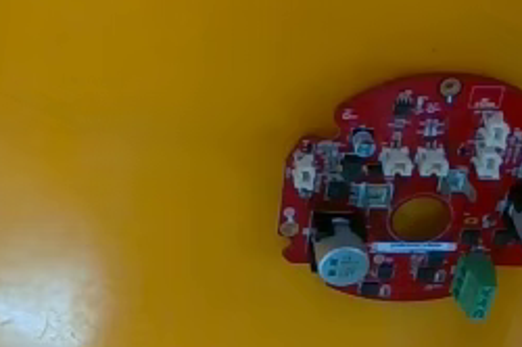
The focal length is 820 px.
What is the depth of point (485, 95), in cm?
24.3
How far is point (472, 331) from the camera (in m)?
0.291
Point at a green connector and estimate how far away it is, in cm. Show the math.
Location: (475, 283)
Opposite edges: (475, 251), (475, 318)
Size in the image = 318 - 251 = 67 px
True size ≈ 2.1 cm
Distance = focal length * true size / size in the image = 820 * 2.1 / 67 = 25.7 cm
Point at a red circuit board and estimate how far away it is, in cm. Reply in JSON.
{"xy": [447, 130], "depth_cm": 24.8}
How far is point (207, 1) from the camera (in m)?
0.247
